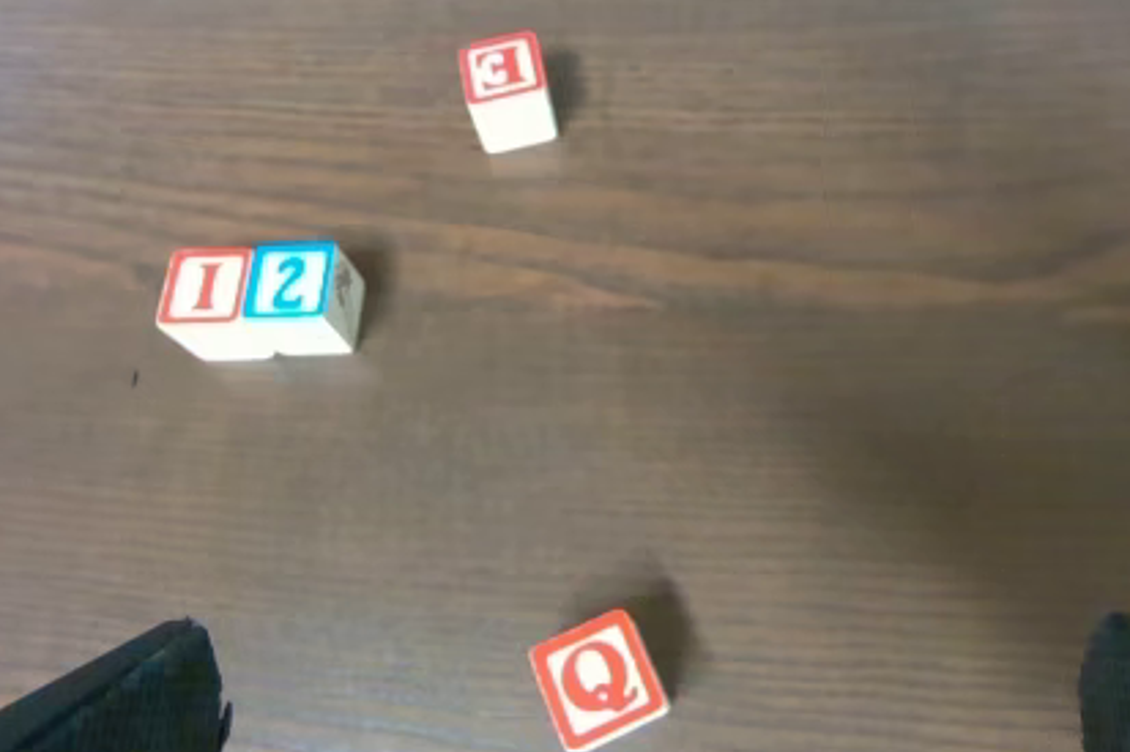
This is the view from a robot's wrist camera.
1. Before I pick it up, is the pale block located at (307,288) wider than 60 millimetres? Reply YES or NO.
NO
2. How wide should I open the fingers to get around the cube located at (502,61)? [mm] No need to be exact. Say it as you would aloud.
thirty millimetres
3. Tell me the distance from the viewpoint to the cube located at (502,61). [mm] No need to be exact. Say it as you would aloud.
three hundred thirty-three millimetres
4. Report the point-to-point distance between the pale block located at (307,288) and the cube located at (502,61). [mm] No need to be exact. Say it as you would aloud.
one hundred twelve millimetres
